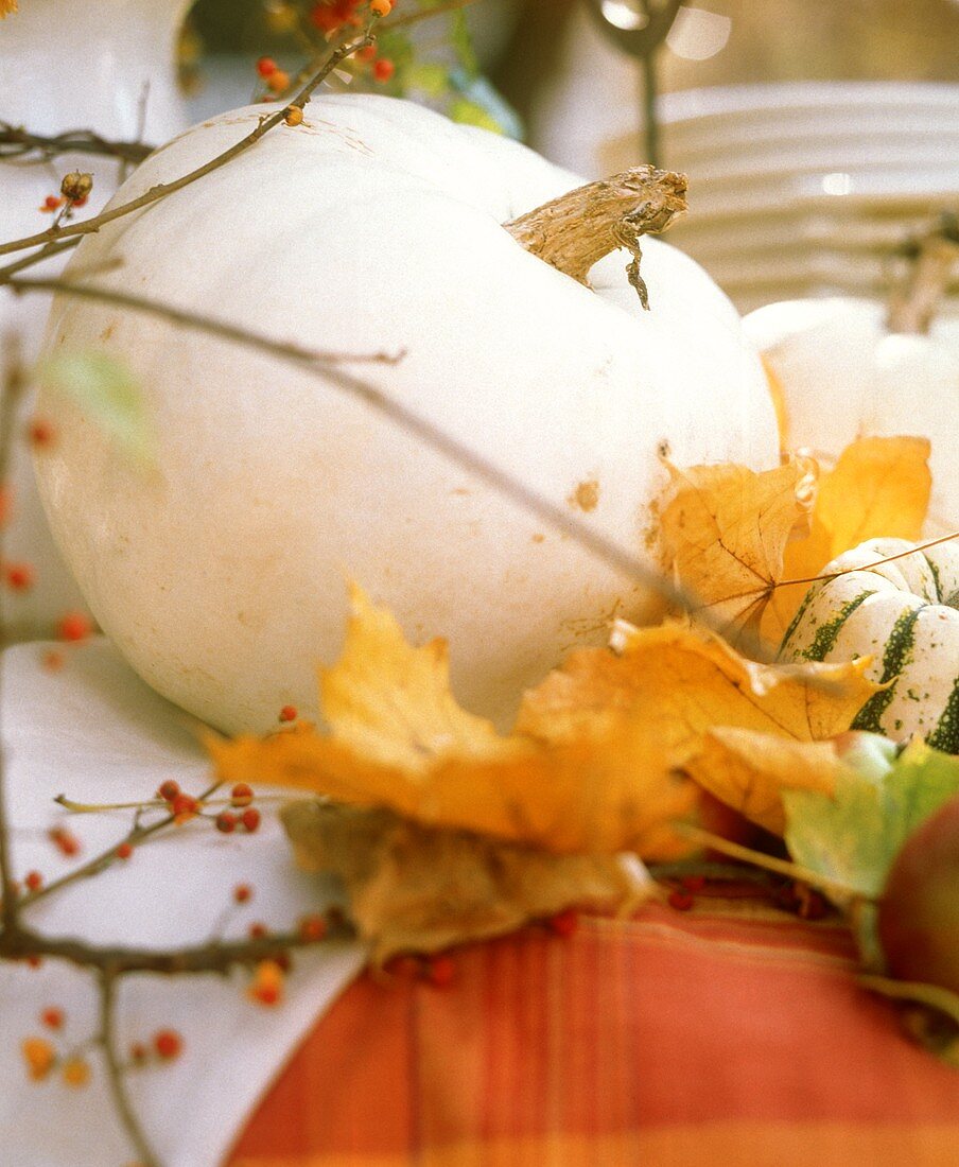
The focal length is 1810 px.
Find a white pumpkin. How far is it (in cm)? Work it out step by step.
Pixel: (347, 468)
Edges: (44, 480), (737, 334)
Span in the image = sqrt((737 - 44)**2 + (480 - 334)**2) = 708 px
Actual span ~ 28.5 cm
Depth = focal length * actual span / span in the image = 1810 * 28.5 / 708 = 72.9 cm
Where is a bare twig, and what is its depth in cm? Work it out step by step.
Pixel: (404, 421)
Edges: (16, 277), (698, 604)
Span in the image = sqrt((698 - 16)**2 + (604 - 277)**2) = 756 px
Actual span ~ 21.1 cm
Depth = focal length * actual span / span in the image = 1810 * 21.1 / 756 = 50.5 cm
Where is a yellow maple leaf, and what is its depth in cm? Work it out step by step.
Pixel: (464, 759)
Edges: (208, 742), (687, 812)
Span in the image = sqrt((687 - 208)**2 + (812 - 742)**2) = 484 px
Actual span ~ 14.2 cm
Depth = focal length * actual span / span in the image = 1810 * 14.2 / 484 = 53.1 cm
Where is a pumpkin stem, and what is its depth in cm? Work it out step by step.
Pixel: (604, 222)
Edges: (526, 247), (685, 191)
Span in the image = sqrt((685 - 526)**2 + (247 - 191)**2) = 169 px
Actual span ~ 7.1 cm
Depth = focal length * actual span / span in the image = 1810 * 7.1 / 169 = 76.0 cm
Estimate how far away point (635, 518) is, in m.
0.751
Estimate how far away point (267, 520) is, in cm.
70.3
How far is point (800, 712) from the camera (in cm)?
69.9
